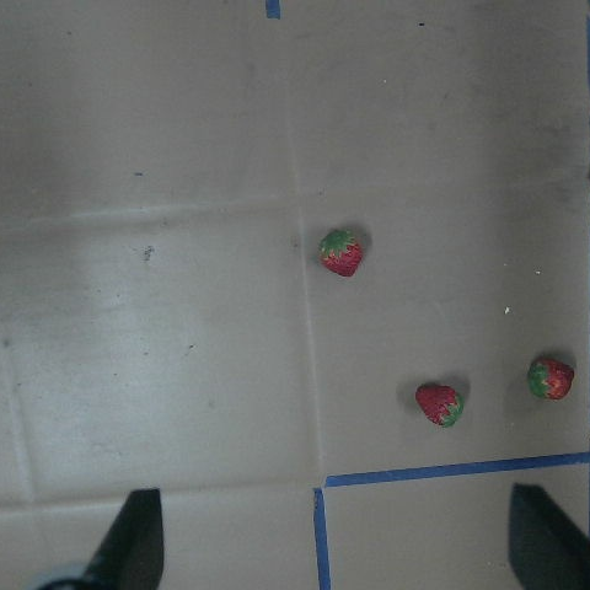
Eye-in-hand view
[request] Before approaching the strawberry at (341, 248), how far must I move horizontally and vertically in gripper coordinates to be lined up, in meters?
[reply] Go 0.024 m to the right and 0.065 m up.
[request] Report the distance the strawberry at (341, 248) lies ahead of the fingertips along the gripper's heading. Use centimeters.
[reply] About 27.7 cm, forward only.
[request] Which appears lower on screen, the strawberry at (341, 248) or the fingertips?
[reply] In the picture, the fingertips appear lower than the strawberry at (341, 248).
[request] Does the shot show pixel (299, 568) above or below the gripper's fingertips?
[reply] In the shot, pixel (299, 568) is below the gripper's fingertips.
